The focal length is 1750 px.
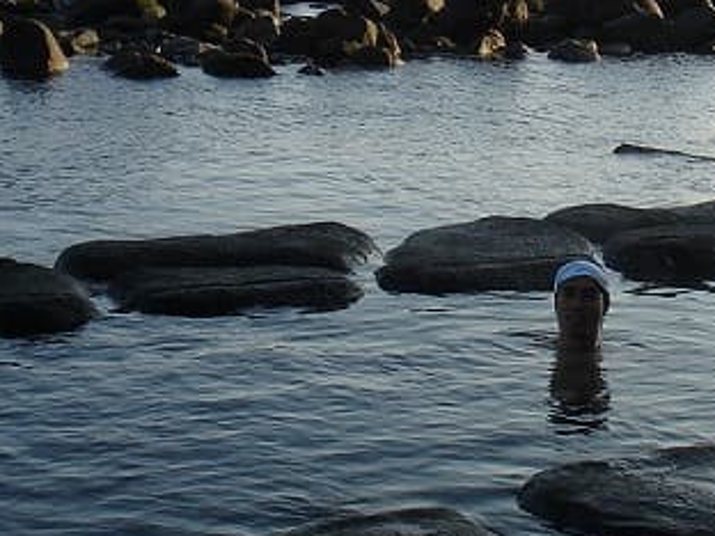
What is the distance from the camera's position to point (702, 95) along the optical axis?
107 feet

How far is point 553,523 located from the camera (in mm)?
9023

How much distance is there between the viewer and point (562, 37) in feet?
139

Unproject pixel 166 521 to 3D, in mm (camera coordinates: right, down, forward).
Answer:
(-965, 1289, 9162)

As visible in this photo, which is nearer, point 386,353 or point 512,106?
point 386,353

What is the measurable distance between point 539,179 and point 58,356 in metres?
10.3

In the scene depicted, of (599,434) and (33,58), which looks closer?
(599,434)

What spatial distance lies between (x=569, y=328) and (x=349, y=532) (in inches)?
161

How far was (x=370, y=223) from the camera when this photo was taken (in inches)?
715

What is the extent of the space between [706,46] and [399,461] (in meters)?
32.8

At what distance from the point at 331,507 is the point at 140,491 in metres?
1.05

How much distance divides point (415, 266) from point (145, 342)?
9.37 feet

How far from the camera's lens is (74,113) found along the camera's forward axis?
27.6 meters

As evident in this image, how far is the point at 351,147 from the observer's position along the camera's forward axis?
24.0 metres

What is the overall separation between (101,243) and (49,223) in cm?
265

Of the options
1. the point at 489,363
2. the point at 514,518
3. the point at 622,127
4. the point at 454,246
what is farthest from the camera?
the point at 622,127

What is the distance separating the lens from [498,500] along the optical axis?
944 centimetres

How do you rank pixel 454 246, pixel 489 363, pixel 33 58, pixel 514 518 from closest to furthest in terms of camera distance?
pixel 514 518, pixel 489 363, pixel 454 246, pixel 33 58

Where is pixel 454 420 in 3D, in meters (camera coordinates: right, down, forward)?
(0.61, 0.96, 11.07)

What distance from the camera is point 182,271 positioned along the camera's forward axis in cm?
1462

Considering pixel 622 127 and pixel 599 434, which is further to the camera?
pixel 622 127

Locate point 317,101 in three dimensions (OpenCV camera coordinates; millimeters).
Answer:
(-663, -2779, 29549)

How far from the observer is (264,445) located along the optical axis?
34.5ft
